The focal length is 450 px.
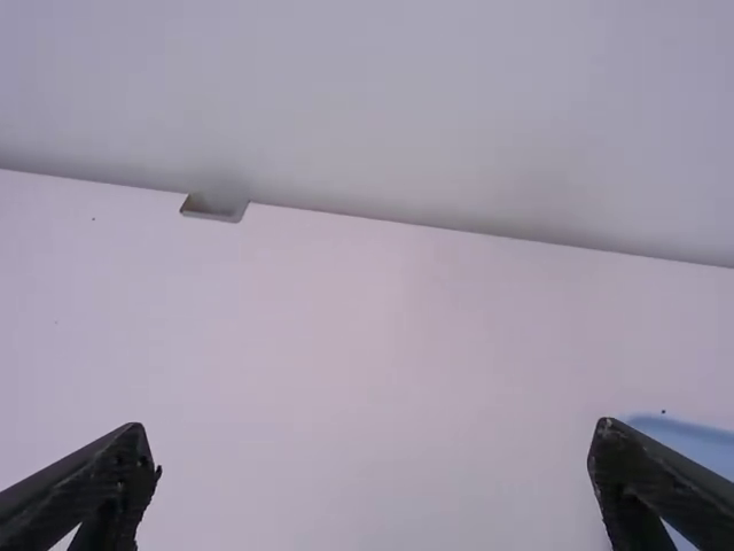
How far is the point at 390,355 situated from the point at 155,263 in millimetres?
229

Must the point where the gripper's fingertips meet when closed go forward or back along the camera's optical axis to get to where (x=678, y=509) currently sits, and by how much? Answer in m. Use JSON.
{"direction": "back", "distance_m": 0.027}

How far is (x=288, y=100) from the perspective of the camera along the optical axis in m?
0.39

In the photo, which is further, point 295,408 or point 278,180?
point 278,180

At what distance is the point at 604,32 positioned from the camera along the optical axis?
30.8 centimetres

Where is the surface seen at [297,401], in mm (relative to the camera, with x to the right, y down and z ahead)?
(-52, 88, 330)

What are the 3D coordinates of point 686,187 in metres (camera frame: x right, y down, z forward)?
(0.274, -0.080, 0.383)

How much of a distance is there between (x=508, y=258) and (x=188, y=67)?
1.088ft

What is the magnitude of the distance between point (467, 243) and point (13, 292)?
40.4 cm

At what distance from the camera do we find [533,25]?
31.4 centimetres

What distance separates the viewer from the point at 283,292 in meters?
0.39

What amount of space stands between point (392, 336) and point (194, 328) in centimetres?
16.1

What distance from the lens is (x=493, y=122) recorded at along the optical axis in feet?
1.23

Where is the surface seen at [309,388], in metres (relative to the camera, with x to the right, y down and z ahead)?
(-0.044, 0.080, 0.336)

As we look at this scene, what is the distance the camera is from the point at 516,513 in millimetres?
286

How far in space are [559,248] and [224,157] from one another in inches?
13.49

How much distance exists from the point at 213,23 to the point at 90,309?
0.25m

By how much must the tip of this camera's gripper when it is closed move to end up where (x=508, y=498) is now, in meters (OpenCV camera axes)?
(0.091, 0.107, 0.197)

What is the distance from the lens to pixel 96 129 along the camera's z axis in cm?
45.1

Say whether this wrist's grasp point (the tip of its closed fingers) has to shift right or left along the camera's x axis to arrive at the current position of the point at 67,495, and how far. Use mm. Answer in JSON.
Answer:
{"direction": "left", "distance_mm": 48}

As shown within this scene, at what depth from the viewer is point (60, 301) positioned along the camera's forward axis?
37.8 cm

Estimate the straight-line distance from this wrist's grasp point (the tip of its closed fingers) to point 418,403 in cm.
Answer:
24.5

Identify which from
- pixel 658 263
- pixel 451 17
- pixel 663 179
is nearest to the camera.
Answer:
pixel 451 17

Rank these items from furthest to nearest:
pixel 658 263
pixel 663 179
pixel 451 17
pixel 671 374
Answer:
pixel 658 263 → pixel 663 179 → pixel 671 374 → pixel 451 17

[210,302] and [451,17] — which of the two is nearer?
[451,17]

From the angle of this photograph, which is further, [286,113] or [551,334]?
[286,113]

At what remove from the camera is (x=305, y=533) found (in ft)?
0.91
